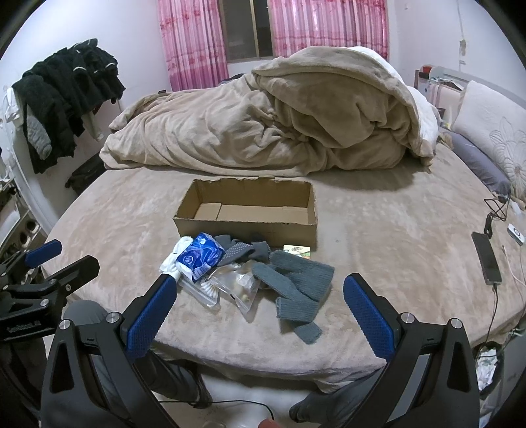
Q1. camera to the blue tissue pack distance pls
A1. 299 millimetres.

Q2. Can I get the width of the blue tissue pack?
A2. 61 millimetres.

